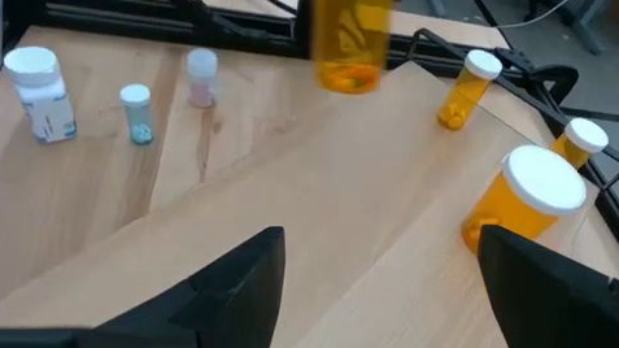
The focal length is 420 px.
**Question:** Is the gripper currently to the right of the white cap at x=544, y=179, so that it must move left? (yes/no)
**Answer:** no

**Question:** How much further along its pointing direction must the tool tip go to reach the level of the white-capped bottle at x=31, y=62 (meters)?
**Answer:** 0.278 m

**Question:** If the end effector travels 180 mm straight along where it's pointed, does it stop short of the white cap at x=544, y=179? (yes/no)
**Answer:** no

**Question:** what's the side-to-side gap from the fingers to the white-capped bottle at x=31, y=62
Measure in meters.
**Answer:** 0.283 m to the left

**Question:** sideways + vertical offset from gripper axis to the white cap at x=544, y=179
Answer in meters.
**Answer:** 0.098 m to the right, 0.028 m down

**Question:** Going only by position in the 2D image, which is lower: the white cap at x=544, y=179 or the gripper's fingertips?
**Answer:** the gripper's fingertips

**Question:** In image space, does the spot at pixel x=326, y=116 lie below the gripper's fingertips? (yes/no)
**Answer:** no

